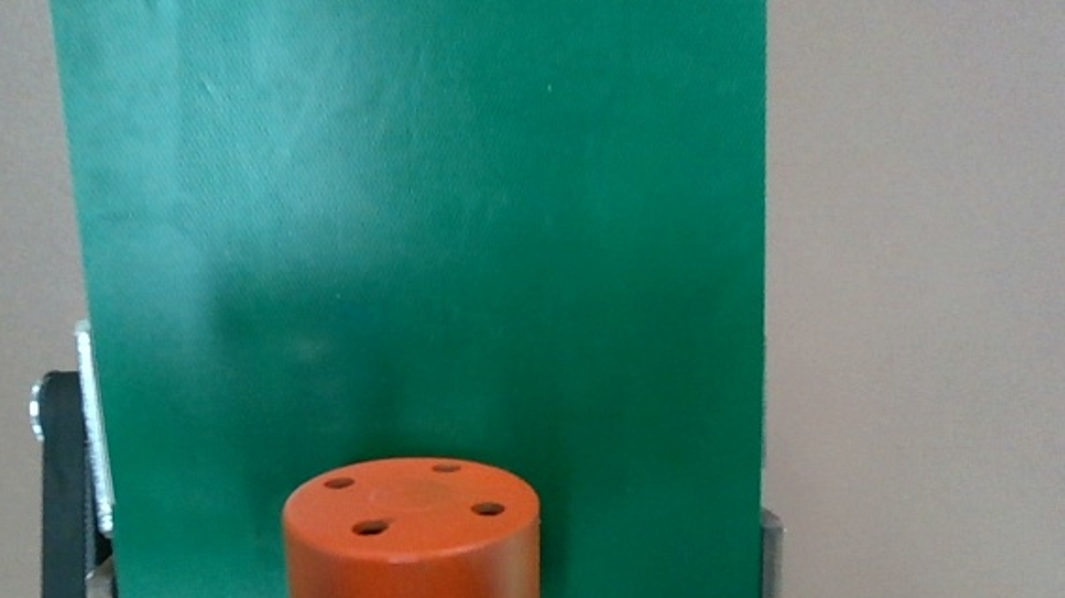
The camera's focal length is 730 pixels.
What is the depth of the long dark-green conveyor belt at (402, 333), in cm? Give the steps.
Real size ≈ 14.4 cm
Edges: (92, 333), (762, 333)
Size in the image = 762 − 92 = 670 px
Depth = focal length × real size ÷ size in the image = 730 × 14.4 ÷ 670 = 15.7 cm
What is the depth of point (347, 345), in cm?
15.7
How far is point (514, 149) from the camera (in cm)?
15.3
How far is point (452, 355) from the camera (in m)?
0.159
